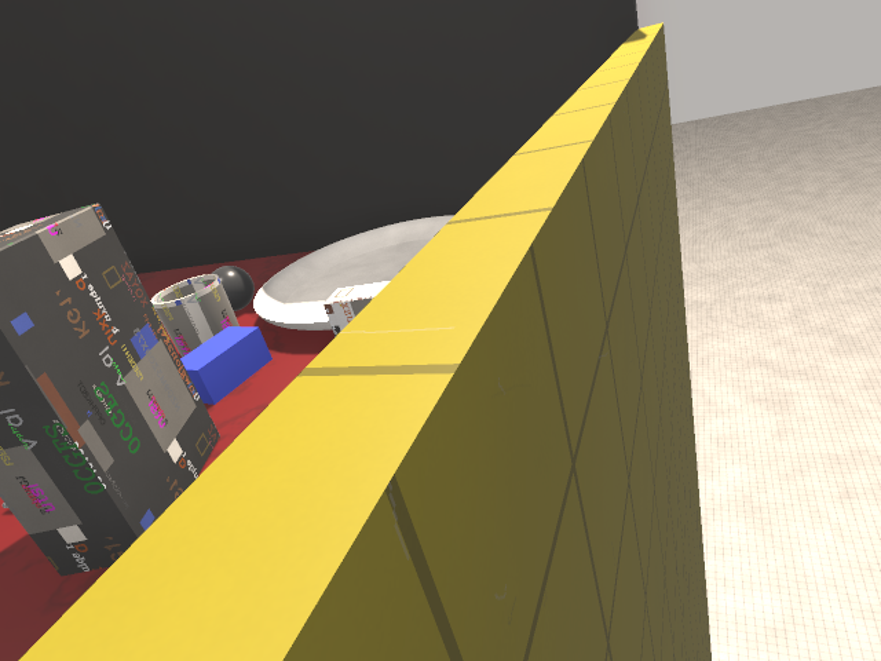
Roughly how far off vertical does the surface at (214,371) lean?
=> 1 deg.
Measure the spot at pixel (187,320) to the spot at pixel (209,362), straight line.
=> 75 millimetres.
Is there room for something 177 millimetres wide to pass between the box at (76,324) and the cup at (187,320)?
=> No.
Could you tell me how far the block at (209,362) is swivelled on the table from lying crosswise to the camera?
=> 62 deg.
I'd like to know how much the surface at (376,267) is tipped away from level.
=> 0 deg.
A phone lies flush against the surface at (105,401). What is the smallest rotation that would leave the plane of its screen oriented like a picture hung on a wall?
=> 0 deg.
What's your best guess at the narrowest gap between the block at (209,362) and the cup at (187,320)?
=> 22 millimetres.
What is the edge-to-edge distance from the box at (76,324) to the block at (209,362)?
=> 42 millimetres.
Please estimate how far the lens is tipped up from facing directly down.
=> 65 deg.
